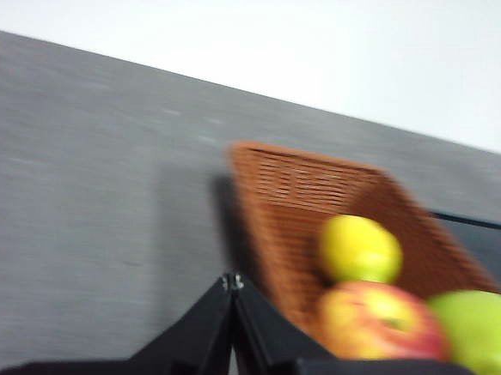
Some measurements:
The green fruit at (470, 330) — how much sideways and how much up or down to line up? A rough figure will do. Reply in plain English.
6 in right and 3 in down should do it.
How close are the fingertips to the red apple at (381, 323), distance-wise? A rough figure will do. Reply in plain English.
The fingertips are 5 in from the red apple at (381, 323).
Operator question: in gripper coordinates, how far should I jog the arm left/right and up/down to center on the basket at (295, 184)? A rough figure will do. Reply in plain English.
In the end effector's frame, pointing the fingers straight at the basket at (295, 184) calls for a shift of 3 in right and 2 in down.
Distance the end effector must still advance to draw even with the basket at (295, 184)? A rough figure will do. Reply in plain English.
About 11 in, forward only.
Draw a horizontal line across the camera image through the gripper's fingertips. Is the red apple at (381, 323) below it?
Yes.
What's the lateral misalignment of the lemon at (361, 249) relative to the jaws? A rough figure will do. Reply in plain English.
From here, 4 in right.
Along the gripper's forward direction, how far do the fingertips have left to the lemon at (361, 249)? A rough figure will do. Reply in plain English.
6 in more.
